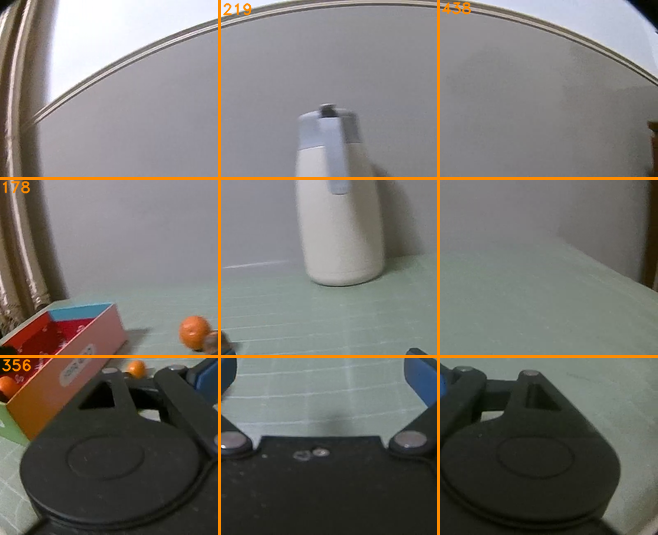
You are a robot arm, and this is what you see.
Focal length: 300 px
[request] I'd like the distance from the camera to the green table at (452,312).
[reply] About 13.6 in
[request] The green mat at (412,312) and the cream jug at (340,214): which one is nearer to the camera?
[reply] The green mat
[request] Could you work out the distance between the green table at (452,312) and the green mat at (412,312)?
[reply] About 2.0 in
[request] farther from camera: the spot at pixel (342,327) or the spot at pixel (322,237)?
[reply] The spot at pixel (322,237)
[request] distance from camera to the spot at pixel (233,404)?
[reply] About 9.6 in
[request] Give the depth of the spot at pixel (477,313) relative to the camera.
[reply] About 13.0 in
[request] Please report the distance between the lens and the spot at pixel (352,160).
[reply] About 16.1 in
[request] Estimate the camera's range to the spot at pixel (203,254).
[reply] About 23.7 in
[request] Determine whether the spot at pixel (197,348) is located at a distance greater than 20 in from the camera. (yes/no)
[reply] No
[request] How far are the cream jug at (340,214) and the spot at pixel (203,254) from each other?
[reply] About 12.8 in
